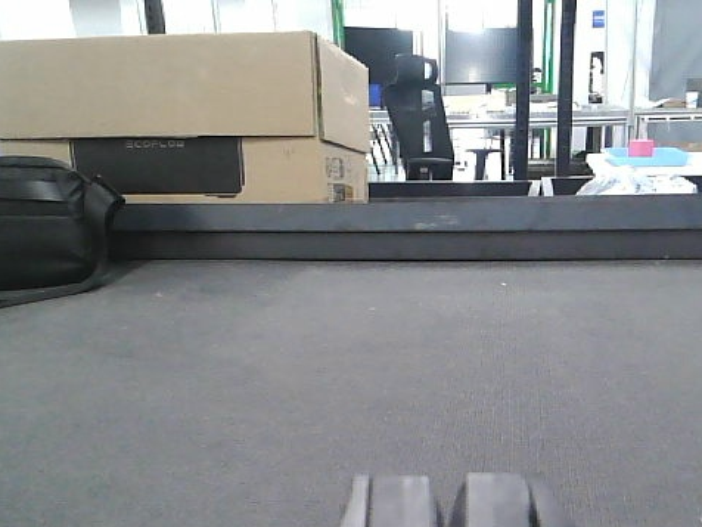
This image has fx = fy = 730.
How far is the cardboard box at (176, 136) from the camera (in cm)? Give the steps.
True size ~ 21.0 cm
Edges: (176, 36), (176, 201)
Size in the image = 201 - 36 = 165 px
Depth = focal length * true size / size in the image = 730 * 21.0 / 165 = 92.9 cm
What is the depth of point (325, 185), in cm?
97.4
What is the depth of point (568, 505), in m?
0.41
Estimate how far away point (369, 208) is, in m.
0.95
